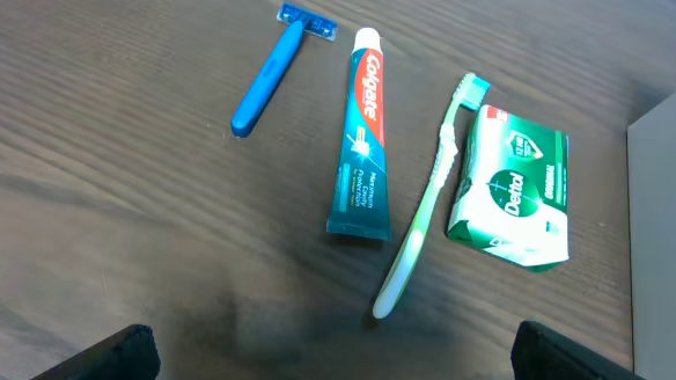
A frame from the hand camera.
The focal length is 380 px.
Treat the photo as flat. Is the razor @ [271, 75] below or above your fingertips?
above
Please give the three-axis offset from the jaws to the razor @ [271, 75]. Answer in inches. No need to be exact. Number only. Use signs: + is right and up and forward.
-1, 2, 7
